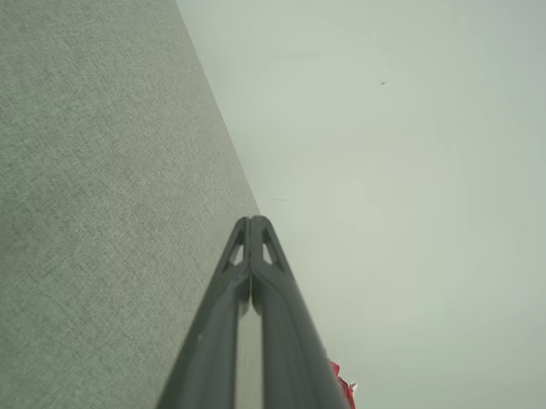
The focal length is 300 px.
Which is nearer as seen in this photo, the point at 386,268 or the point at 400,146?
the point at 400,146

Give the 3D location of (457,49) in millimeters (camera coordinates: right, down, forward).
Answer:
(306, -258, 525)

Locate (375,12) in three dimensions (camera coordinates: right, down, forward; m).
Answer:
(0.170, -0.320, 0.521)

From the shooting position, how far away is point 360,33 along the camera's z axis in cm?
53.4

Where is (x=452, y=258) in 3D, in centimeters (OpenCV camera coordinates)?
(37.7, 11.3, 65.5)

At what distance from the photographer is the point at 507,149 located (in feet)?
1.823

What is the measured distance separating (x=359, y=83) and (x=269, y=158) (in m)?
0.212

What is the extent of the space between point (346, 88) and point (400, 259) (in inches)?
14.62

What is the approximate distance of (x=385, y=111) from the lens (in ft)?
1.877

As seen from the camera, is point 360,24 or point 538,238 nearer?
point 360,24

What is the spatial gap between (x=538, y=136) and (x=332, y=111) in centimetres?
34.8

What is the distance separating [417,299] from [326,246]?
0.254 meters

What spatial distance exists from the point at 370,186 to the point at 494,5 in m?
0.334

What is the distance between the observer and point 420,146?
0.572m

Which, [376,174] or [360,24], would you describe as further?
[376,174]

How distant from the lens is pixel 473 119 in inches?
21.42

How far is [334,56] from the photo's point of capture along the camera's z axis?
54.9 centimetres

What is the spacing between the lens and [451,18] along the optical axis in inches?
20.52

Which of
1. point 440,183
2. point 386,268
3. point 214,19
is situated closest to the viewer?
point 214,19

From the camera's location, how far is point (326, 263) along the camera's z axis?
677mm

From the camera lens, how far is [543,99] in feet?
1.678

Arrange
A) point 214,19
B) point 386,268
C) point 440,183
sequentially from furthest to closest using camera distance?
1. point 386,268
2. point 440,183
3. point 214,19

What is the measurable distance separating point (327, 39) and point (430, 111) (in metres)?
0.218
